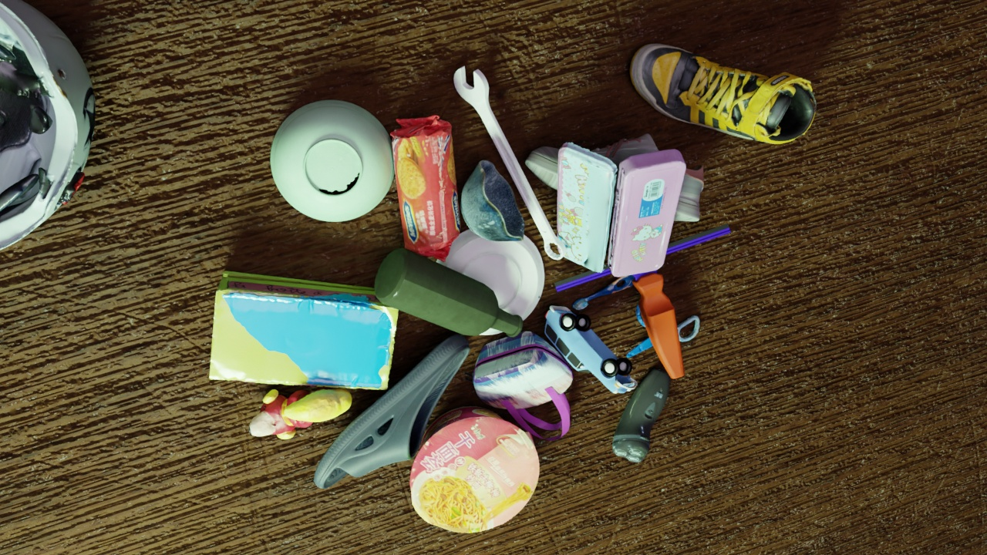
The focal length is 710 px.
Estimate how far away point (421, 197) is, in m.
0.83
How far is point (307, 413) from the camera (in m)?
0.88
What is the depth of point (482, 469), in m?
0.95
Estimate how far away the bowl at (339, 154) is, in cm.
84.1
